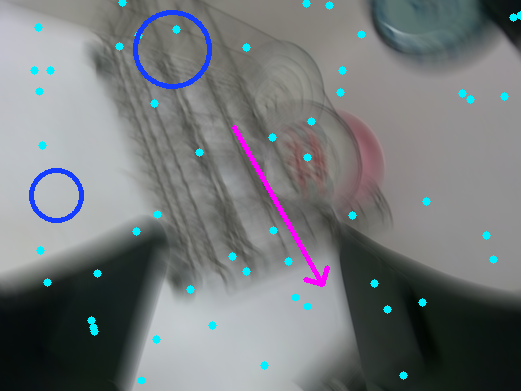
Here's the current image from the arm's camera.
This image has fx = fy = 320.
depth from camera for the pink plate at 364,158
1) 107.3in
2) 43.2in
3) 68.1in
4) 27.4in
4) 27.4in

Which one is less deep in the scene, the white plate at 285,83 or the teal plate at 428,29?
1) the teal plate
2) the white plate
1) the teal plate

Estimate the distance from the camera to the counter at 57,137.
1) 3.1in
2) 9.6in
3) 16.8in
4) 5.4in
3) 16.8in

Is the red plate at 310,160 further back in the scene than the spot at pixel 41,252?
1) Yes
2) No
1) Yes

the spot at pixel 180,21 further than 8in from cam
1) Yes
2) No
1) Yes

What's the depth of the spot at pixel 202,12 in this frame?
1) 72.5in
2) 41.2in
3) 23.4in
3) 23.4in

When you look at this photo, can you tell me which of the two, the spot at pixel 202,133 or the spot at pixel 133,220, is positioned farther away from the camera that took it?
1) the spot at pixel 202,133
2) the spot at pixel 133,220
1) the spot at pixel 202,133

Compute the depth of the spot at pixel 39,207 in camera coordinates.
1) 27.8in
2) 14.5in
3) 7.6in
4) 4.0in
2) 14.5in

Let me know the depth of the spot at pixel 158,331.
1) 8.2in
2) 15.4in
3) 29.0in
2) 15.4in

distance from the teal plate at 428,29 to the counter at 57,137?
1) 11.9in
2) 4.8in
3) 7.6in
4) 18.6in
4) 18.6in

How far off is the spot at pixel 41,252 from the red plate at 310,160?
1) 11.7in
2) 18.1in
2) 18.1in

